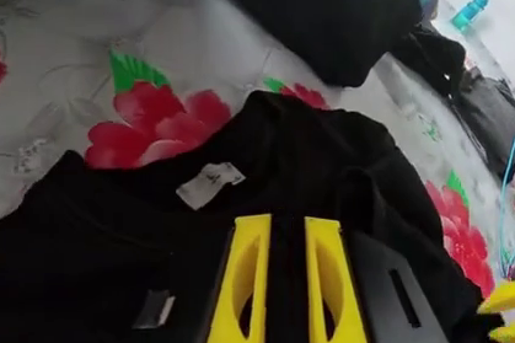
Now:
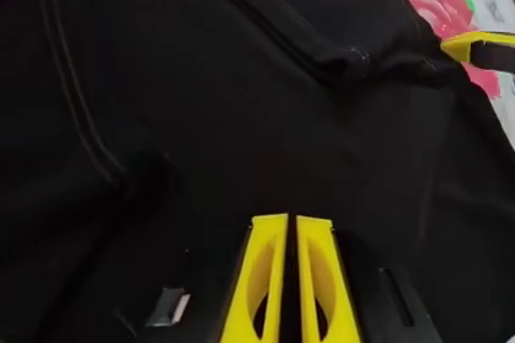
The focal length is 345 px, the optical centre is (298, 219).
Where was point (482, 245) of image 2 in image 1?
out of view
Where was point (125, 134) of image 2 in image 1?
out of view
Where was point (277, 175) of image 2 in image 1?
out of view
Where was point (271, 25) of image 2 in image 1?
out of view
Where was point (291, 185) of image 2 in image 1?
out of view
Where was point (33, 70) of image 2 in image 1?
out of view
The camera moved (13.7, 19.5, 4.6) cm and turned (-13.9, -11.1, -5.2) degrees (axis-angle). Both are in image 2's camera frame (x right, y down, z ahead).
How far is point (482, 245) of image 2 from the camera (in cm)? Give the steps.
Same point in image 1: out of view, so can't triangulate
Depth ≈ 30.7 cm
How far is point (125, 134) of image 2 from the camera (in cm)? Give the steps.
Same point in image 1: out of view, so can't triangulate
Depth ≈ 17.2 cm
